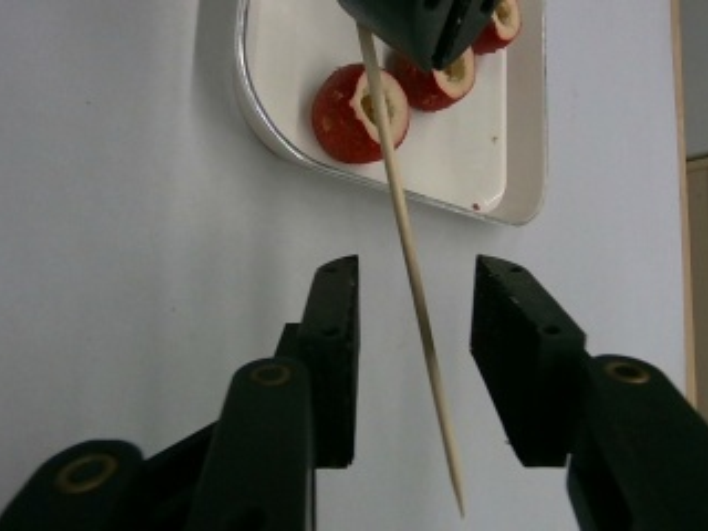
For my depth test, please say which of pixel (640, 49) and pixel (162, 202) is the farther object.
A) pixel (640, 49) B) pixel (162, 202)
A)
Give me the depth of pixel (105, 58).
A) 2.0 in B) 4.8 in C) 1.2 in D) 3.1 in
B)
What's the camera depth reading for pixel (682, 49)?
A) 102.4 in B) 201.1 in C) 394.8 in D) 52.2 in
D)
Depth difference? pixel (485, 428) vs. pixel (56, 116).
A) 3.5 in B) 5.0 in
A)
